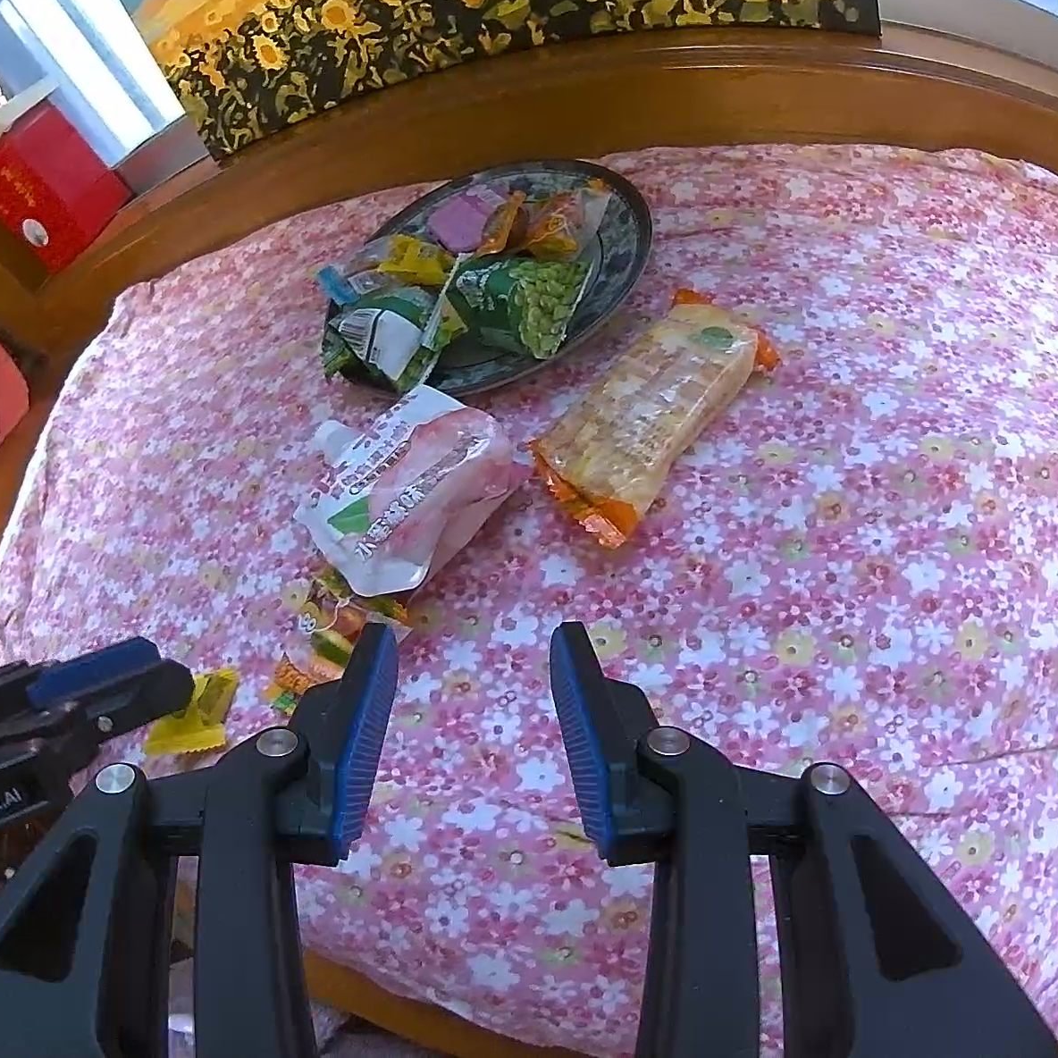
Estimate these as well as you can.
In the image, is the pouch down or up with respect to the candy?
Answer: Up.
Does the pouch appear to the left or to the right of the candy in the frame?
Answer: Right.
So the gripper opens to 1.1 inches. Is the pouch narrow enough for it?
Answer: No.
